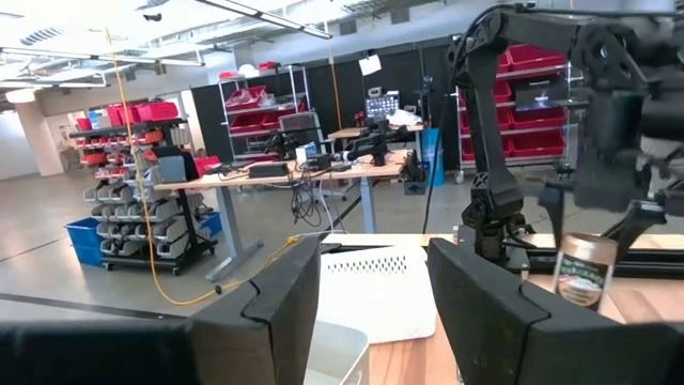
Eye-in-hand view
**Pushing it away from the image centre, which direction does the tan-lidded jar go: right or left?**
right

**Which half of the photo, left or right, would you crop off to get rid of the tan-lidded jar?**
right

